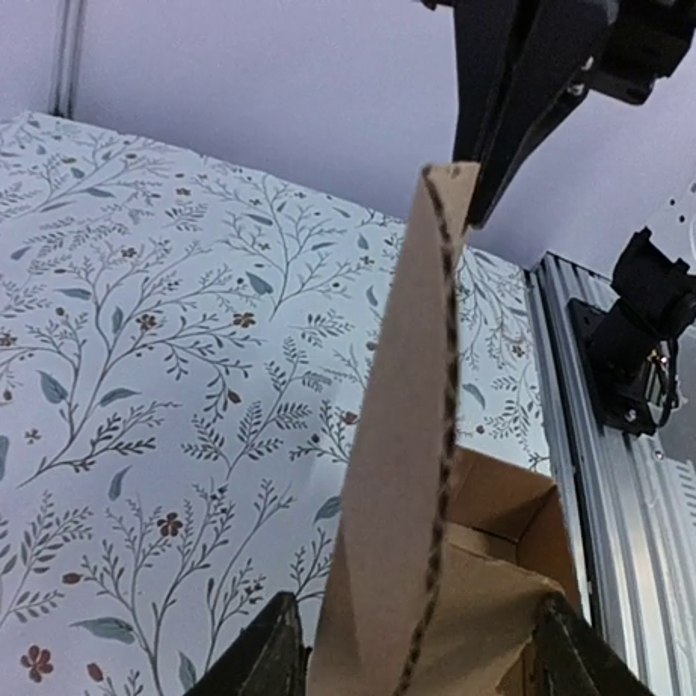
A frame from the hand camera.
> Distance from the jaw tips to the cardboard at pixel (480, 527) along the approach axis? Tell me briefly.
Roughly 16.2 cm.
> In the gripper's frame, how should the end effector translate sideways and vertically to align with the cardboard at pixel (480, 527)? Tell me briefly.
It's 3.6 cm to the right and 13.1 cm down.
